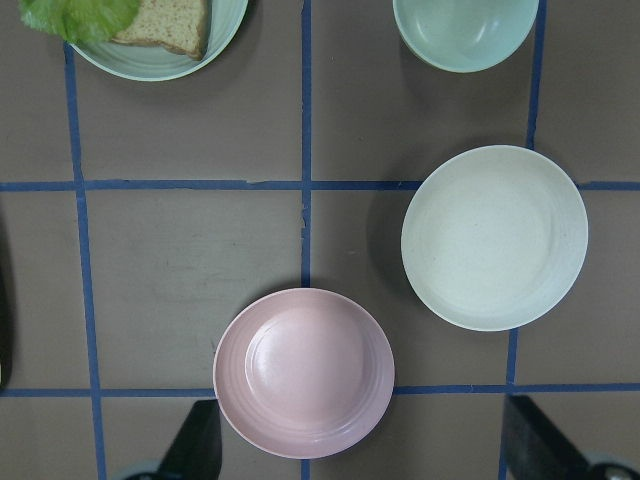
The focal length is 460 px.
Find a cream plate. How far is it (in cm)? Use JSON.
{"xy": [496, 230], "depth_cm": 51.3}
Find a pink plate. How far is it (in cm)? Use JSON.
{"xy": [303, 364], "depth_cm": 53.7}
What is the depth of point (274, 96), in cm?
48.7
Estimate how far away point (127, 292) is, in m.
0.52
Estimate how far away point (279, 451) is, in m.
0.53
